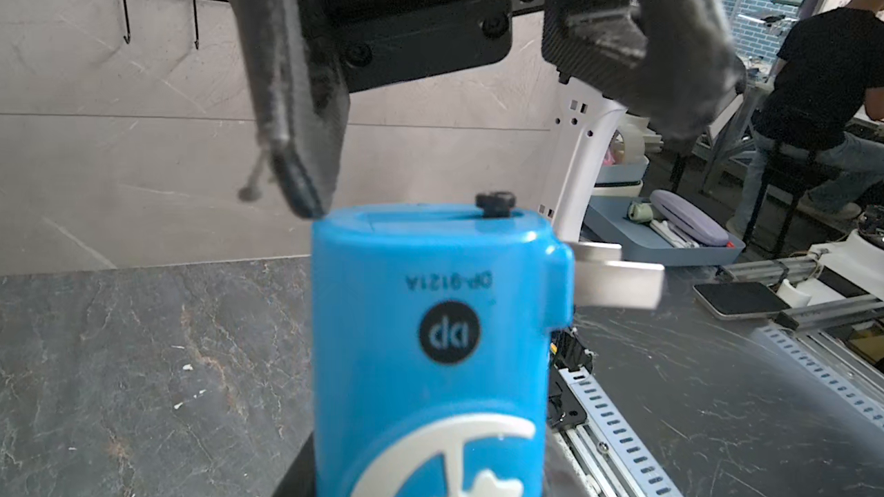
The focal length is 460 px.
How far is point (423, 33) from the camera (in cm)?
13.0
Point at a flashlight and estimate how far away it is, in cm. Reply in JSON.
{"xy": [427, 371], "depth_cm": 6.1}
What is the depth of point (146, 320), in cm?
56.0
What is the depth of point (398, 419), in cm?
6.2
